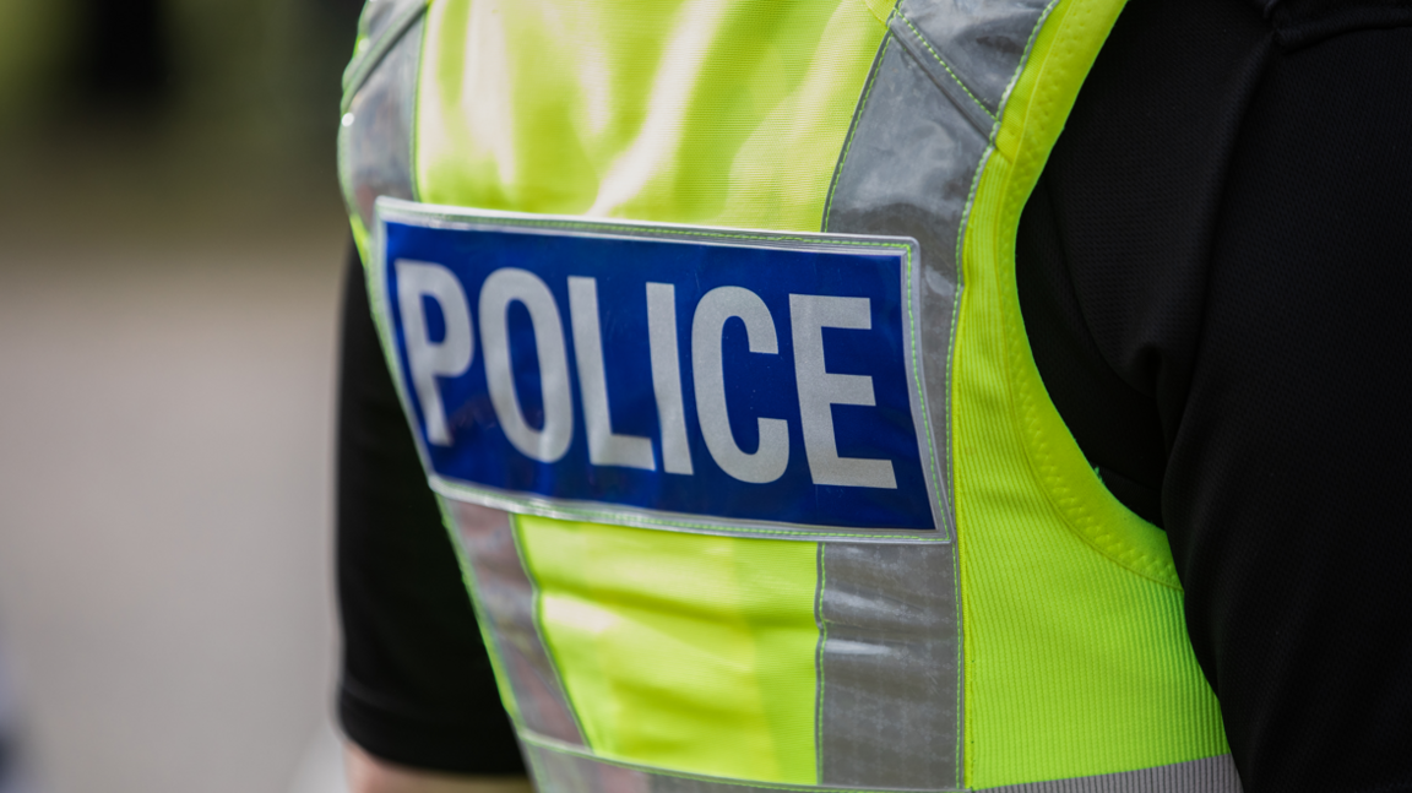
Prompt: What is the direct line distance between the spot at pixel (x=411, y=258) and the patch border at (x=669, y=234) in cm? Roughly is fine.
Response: 12 centimeters

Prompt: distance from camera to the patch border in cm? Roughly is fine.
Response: 73 centimeters

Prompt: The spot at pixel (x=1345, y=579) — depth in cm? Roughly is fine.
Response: 64 centimeters

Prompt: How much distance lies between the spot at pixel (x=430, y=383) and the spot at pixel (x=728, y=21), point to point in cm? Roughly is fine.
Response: 20 centimeters

